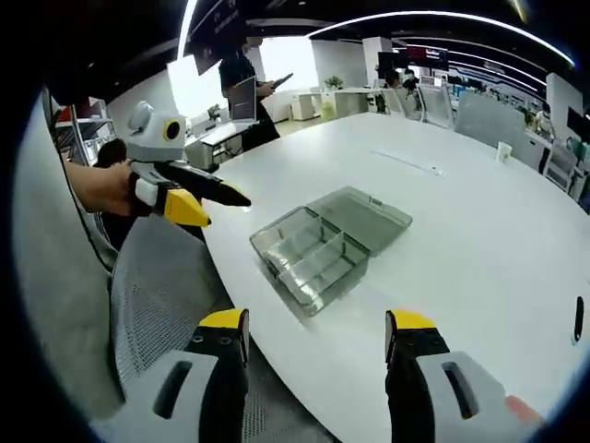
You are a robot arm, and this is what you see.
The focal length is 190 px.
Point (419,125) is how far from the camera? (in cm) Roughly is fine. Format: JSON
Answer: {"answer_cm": 83}
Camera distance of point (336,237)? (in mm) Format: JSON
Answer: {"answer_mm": 275}
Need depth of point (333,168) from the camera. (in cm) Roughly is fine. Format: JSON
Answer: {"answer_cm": 55}
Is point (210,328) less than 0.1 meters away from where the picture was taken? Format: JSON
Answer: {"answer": true}
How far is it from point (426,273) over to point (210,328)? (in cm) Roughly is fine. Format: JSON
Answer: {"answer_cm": 29}
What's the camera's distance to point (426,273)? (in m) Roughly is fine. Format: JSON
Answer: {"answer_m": 0.25}
